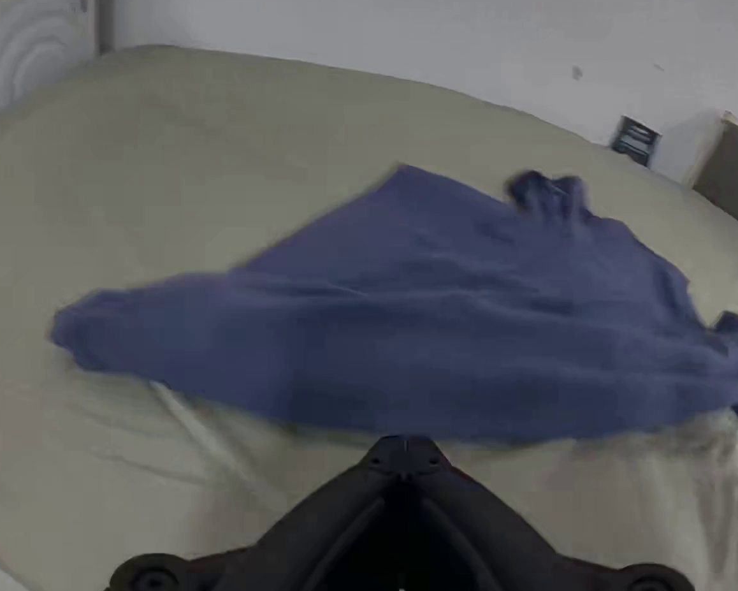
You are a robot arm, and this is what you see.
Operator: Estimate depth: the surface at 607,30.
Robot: 0.73 m
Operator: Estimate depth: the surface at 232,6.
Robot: 0.84 m
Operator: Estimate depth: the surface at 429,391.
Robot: 0.20 m
